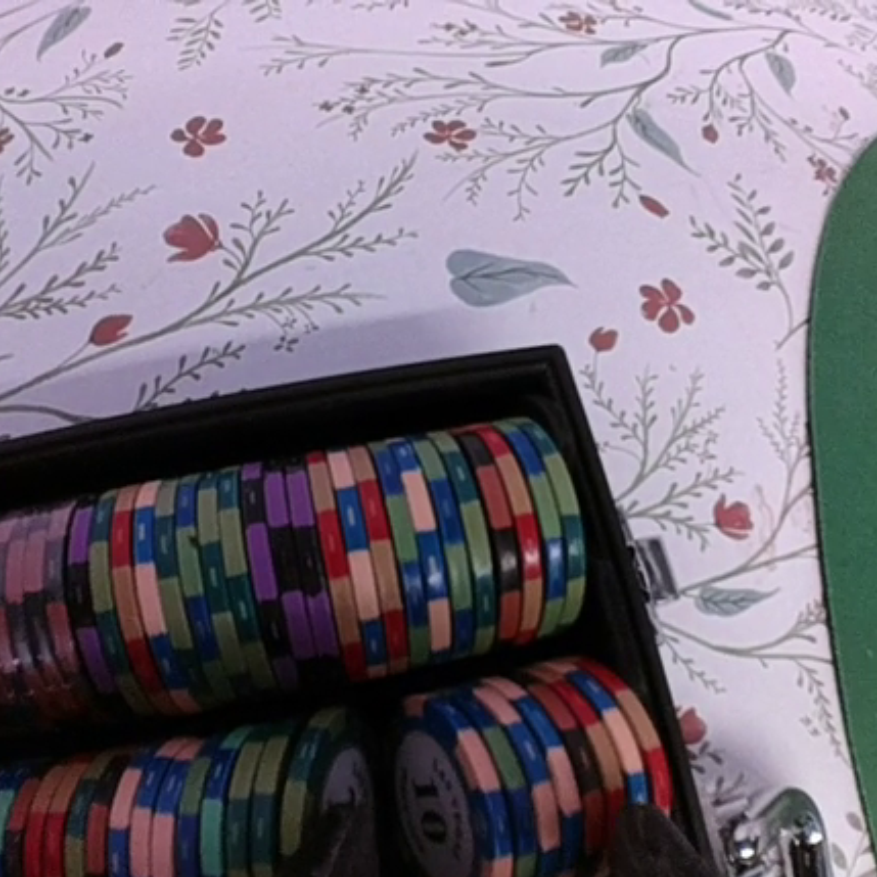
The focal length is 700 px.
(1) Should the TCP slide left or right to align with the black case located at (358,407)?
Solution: left
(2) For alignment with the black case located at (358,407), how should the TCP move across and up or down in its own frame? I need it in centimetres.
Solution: 2.4 cm to the left; 4.7 cm up
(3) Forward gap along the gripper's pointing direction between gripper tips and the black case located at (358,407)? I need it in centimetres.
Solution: 5.2 cm
